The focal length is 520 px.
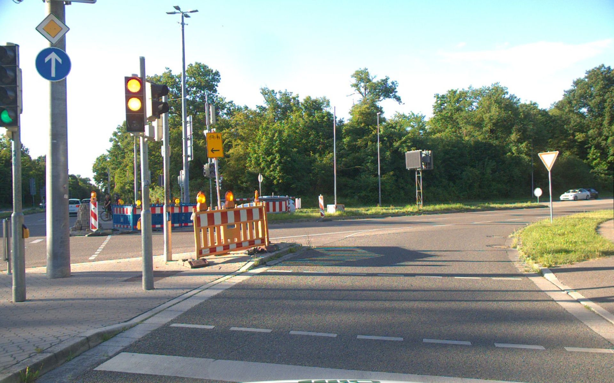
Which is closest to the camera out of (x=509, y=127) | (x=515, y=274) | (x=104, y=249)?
(x=515, y=274)

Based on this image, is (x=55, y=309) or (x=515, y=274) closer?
(x=55, y=309)

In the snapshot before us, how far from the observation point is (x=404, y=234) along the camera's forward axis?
1803 cm

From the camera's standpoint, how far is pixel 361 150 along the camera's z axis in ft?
211

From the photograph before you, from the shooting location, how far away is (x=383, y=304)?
7.12m

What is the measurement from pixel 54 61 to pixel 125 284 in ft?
13.4

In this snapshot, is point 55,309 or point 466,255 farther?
point 466,255

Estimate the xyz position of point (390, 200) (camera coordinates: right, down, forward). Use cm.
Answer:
(940, 143, 6160)

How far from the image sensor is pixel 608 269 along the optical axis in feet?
30.7

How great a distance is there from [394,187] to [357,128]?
33.6ft

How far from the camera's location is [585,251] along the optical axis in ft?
36.9

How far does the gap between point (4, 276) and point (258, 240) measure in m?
5.14

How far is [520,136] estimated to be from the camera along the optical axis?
77.9m

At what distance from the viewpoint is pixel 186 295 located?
7599mm

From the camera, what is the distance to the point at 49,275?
9881 mm

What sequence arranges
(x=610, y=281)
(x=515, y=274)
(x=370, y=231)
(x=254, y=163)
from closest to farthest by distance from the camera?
(x=610, y=281) < (x=515, y=274) < (x=370, y=231) < (x=254, y=163)

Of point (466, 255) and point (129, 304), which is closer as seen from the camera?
point (129, 304)

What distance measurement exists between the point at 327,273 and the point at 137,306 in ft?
12.4

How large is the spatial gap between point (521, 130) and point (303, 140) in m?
32.9

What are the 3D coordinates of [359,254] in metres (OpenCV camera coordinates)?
(1.15, 1.52, 12.35)

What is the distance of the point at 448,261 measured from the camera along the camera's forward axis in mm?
11289

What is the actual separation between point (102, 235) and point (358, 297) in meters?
15.2

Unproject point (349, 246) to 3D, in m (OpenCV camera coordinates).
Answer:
(1.03, 1.52, 14.19)
